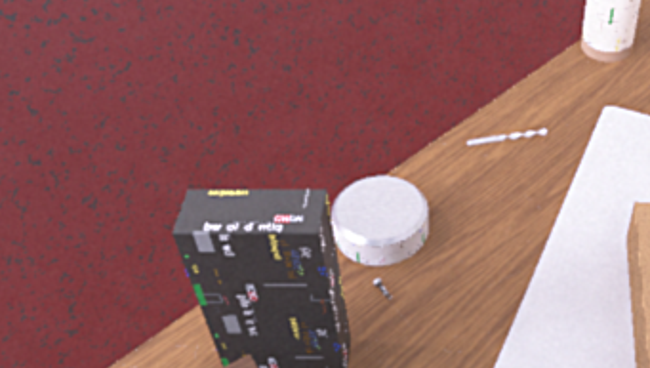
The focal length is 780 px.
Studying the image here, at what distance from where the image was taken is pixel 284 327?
0.583 meters

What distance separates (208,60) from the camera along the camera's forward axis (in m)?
0.975

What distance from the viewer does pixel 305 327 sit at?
1.905 feet

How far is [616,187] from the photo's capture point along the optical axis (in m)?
0.732

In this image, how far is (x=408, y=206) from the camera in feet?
2.306

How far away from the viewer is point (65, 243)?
0.986 m
